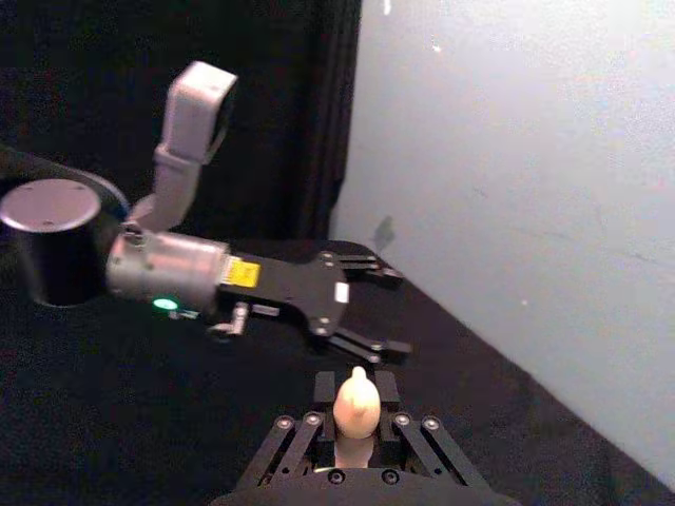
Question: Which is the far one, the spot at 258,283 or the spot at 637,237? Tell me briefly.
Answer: the spot at 637,237

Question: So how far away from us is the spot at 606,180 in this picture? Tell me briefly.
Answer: Its depth is about 410 mm.

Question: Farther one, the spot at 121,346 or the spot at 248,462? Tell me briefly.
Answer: It's the spot at 121,346.

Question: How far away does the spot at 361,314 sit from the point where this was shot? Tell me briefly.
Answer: It's 577 mm away.

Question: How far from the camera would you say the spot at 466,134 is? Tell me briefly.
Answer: I'd say 588 mm.

